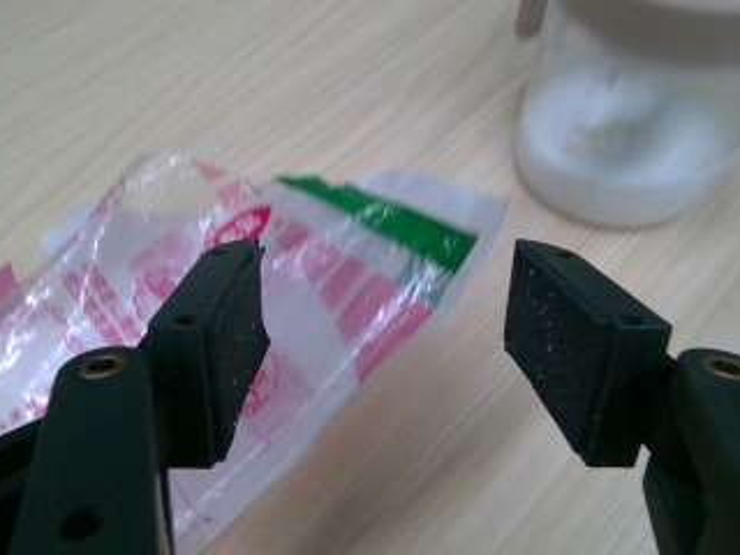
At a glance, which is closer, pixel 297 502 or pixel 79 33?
pixel 297 502

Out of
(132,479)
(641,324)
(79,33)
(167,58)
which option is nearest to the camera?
(132,479)

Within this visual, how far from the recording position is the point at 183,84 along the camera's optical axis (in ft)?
0.897

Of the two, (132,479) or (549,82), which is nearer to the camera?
(132,479)

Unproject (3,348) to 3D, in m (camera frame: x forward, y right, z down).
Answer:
(0.138, -0.104, 0.020)

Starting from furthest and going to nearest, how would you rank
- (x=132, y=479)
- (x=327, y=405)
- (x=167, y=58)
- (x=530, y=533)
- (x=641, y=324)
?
(x=167, y=58), (x=530, y=533), (x=327, y=405), (x=641, y=324), (x=132, y=479)

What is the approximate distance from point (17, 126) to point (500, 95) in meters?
0.258

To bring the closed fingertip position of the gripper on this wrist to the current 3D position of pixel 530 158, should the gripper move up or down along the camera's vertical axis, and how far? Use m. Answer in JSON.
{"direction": "up", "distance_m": 0.050}

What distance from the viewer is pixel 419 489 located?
0.516ft

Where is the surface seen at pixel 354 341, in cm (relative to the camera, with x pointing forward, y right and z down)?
(13.3, -0.4, 1.7)

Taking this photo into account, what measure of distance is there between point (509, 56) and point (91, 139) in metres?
0.223

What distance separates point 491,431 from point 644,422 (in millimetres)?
90

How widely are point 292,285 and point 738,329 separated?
0.155 m

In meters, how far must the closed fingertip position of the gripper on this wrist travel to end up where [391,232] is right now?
0.038

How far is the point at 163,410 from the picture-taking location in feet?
0.236

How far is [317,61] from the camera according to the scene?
0.903 feet

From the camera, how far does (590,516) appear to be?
150 millimetres

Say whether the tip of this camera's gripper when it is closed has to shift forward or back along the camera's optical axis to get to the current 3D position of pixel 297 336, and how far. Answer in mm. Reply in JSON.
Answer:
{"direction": "forward", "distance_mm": 27}

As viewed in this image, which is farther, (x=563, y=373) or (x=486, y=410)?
(x=486, y=410)

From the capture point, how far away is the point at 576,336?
0.275ft

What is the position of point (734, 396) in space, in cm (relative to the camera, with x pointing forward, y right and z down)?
(6.6, 4.7, 1.5)

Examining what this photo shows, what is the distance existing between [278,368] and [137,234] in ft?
0.220

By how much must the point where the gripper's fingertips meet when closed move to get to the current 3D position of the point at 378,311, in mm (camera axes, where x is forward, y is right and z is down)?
(23, -4, 7)

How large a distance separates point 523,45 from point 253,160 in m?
0.157

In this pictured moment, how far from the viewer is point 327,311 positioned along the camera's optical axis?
14.1cm

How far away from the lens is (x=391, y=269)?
0.140 m

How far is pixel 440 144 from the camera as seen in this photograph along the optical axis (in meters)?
0.235
